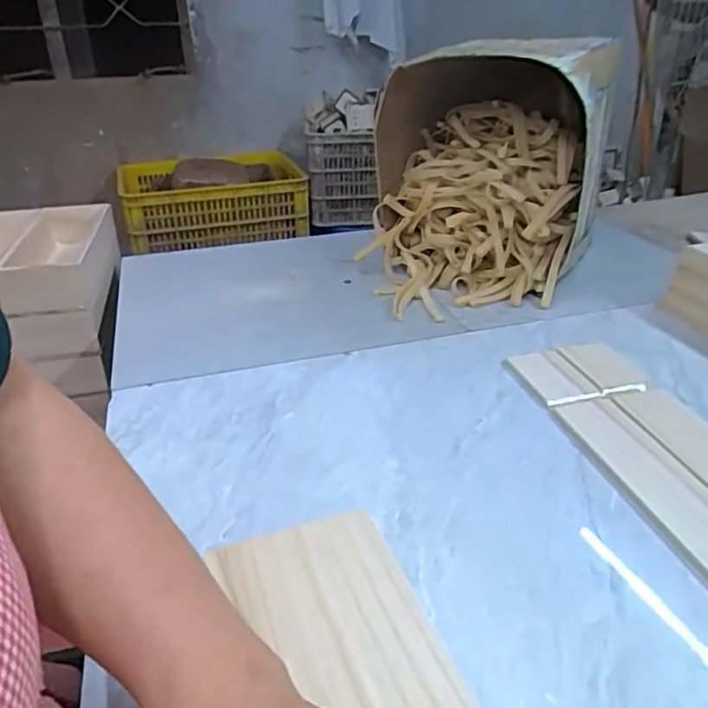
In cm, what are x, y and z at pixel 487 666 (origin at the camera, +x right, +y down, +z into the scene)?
(7.8, 18.2, 36.1)

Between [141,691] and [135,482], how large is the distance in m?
0.097

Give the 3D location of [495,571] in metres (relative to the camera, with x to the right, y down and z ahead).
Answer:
(0.095, 0.147, 0.419)

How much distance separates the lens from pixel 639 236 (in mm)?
1023

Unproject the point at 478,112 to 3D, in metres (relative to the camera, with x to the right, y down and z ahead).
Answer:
(0.172, -0.335, 0.859)

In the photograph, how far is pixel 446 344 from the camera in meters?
0.708

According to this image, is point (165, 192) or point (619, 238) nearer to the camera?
point (619, 238)

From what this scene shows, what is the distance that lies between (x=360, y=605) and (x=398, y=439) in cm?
23.8

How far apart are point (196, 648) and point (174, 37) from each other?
2.324 meters

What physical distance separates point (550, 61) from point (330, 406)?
17.43 inches

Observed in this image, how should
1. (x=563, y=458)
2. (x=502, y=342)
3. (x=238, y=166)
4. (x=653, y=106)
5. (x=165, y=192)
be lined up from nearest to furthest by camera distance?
(x=563, y=458) → (x=502, y=342) → (x=653, y=106) → (x=165, y=192) → (x=238, y=166)

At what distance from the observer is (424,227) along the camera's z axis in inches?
33.56

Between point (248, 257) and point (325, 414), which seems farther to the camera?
point (248, 257)

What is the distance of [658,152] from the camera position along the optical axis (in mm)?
1439

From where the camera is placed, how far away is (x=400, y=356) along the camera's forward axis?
68.4 cm

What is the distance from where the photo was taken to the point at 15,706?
0.177 meters

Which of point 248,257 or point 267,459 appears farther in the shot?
point 248,257

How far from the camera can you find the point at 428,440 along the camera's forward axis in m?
0.545

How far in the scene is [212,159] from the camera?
2.150m

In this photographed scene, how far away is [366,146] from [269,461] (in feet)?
5.463

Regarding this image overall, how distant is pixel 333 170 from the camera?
206.7cm

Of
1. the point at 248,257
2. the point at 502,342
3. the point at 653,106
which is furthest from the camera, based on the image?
the point at 653,106

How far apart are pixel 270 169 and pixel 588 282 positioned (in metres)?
1.560
